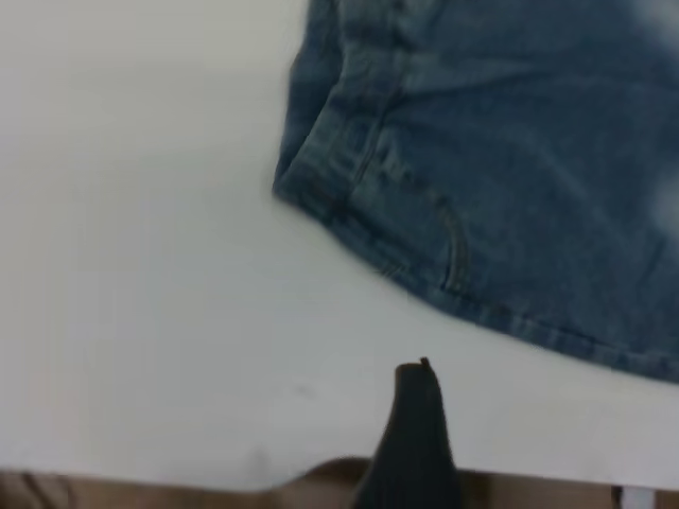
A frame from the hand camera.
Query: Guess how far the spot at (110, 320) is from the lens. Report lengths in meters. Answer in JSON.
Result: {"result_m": 0.389}
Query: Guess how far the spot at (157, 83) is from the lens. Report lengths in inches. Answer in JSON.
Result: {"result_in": 17.0}
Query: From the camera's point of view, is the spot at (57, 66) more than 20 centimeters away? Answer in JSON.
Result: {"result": true}
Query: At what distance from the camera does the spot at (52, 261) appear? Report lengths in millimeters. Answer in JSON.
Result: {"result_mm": 397}
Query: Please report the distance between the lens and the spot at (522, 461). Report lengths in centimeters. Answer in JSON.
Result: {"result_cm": 39.0}
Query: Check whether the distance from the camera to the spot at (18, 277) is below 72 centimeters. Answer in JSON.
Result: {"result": true}
